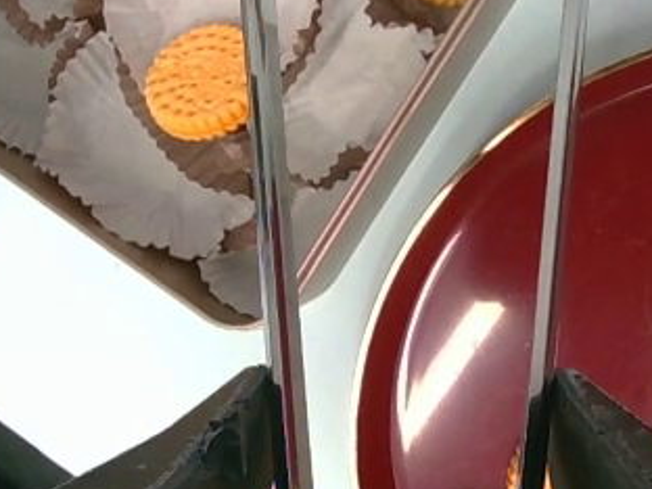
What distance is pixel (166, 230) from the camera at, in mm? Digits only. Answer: 320
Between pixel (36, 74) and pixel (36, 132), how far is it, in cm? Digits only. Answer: 2.3
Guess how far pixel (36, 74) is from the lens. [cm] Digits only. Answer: 33.1
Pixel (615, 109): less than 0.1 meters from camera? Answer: Nope
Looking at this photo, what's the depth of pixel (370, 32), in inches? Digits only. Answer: 11.1
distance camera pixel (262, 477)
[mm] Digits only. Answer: 128
